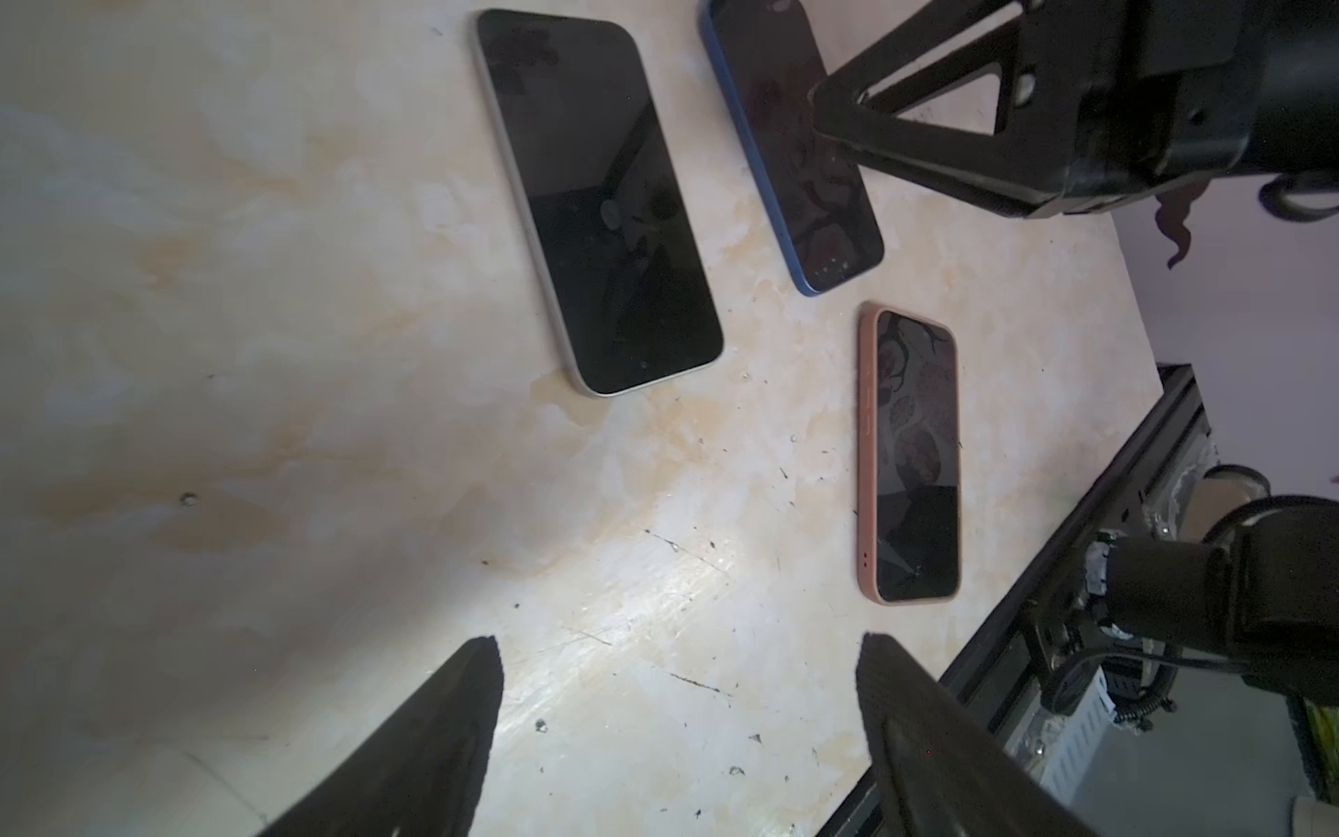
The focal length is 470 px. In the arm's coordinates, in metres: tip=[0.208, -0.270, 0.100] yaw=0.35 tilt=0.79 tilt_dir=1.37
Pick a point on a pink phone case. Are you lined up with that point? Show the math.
Pink phone case: pixel (911, 458)
Spot straight below the gripper: (562, 587)
Offset right in the image ~ 0.193 m
Offset up in the image ~ 0.049 m
Image right, in the arm's axes = (cos(yaw), sin(yaw)) = (cos(0.35), sin(0.35)) = (0.939, 0.343)
Image up, in the arm's axes = (-sin(yaw), cos(yaw)) = (-0.343, 0.939)
Move = offset right * image right + offset up * image up = 0.193 * (0.939, 0.343) + 0.049 * (-0.343, 0.939) = (0.164, 0.112) m
Target = tip + move = (0.208, -0.270) + (0.164, 0.112) = (0.372, -0.158) m
Distance to move = sqrt(0.164**2 + 0.112**2) = 0.199 m
Lined up (within 0.02 m)? 0.199 >= 0.02, so no
